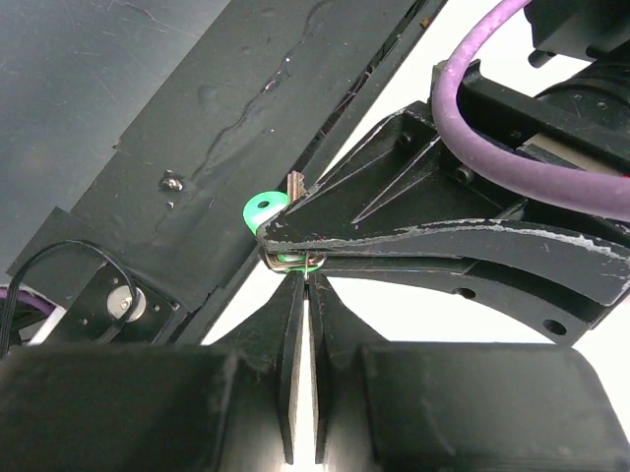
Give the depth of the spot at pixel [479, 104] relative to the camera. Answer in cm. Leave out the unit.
14.2
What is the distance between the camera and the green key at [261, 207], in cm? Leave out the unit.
16.8
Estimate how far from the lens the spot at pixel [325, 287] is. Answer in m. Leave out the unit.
0.126
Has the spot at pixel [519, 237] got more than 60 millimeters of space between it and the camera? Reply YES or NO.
YES
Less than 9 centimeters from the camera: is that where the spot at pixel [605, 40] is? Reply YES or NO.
NO
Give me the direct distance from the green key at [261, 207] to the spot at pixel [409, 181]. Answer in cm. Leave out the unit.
6.3
